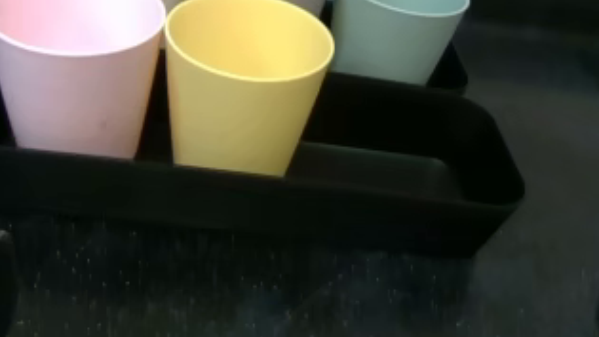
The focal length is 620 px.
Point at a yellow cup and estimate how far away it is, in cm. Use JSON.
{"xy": [248, 44], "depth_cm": 30.6}
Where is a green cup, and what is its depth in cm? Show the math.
Pixel: (409, 33)
Opposite edges: (335, 9), (455, 28)
Span in pixels = √((455 - 335)² + (28 - 9)²) = 121 px
Physical span ≈ 6.6 cm
Distance = focal length · physical span / span in pixels = 620 · 6.6 / 121 = 33.8 cm
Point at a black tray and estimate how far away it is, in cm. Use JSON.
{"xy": [396, 172], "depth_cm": 34.5}
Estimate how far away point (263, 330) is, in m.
0.252
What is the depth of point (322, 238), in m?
0.292
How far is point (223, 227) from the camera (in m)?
0.288
